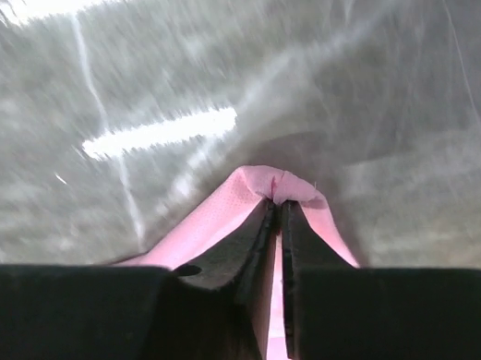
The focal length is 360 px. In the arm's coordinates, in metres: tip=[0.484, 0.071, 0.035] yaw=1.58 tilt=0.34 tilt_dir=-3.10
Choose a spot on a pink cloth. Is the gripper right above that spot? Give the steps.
Pink cloth: pixel (224, 210)
Spot straight below the gripper: (281, 180)
Gap right in the picture ≈ -0.023 m
Gap up in the picture ≈ -0.006 m
Picture right, in the arm's axes = (cos(yaw), sin(yaw)) = (cos(1.58), sin(1.58)) = (-0.009, 1.000)
Picture up, in the arm's axes = (-sin(yaw), cos(yaw)) = (-1.000, -0.009)
Move = gap right · picture right + gap up · picture up = -0.023 · (-0.009, 1.000) + (-0.006) · (-1.000, -0.009) = (0.006, -0.023) m
New position = tip + move = (0.484, 0.071) + (0.006, -0.023) = (0.490, 0.048) m
Distance to move = √(0.006² + (-0.023)²) = 0.024 m
Lined up (within 0.02 m)? 0.024 ≥ 0.02, so no
